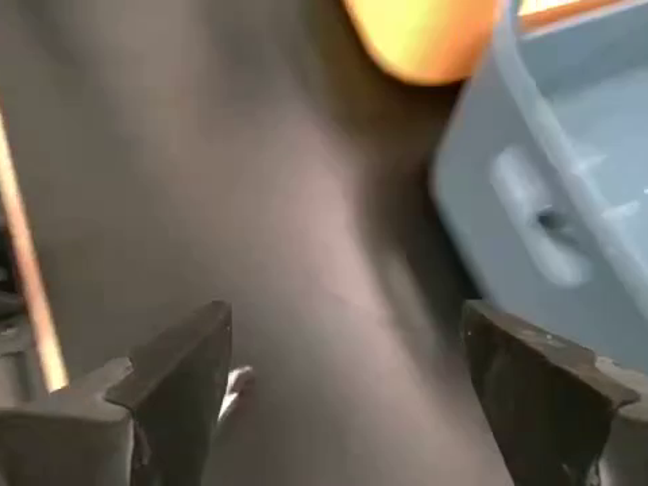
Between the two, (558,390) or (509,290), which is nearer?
(558,390)

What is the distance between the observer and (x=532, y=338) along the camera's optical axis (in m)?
0.082

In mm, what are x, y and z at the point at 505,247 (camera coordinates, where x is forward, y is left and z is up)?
(209, -85, -2)

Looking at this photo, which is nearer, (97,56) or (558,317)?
(558,317)

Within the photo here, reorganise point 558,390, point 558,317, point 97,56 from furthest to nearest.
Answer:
point 97,56 → point 558,317 → point 558,390

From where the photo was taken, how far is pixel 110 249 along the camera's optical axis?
22.7cm

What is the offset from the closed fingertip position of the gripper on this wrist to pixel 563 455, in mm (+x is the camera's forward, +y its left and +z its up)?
(-39, -33, -15)

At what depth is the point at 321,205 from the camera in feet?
0.840

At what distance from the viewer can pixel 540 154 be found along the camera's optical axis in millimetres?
166

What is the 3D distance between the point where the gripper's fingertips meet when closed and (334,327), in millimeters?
129

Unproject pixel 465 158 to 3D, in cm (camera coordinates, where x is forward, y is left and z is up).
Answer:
(21.8, -6.9, 4.2)

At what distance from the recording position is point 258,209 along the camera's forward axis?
0.248 metres

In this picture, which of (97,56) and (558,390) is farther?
(97,56)

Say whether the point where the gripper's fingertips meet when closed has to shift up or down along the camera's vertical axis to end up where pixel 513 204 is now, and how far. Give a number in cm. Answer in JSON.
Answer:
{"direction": "up", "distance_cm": 3.5}

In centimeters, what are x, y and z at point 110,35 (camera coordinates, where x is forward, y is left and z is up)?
(27.0, 13.7, 13.2)

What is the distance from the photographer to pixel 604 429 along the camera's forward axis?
2.47 inches

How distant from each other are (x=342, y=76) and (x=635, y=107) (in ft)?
0.680

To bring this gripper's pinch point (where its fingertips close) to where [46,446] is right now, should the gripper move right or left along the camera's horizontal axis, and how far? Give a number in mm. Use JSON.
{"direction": "left", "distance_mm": 31}

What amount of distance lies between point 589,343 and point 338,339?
11.4 centimetres

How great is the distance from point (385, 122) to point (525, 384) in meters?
0.225

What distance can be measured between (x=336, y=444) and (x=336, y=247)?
0.340 feet

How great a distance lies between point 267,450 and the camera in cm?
20.9

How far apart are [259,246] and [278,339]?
0.052 meters

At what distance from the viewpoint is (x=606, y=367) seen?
0.235ft

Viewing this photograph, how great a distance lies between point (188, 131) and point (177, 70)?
0.149 feet

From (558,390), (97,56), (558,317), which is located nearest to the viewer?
(558,390)

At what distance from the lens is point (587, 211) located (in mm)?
150
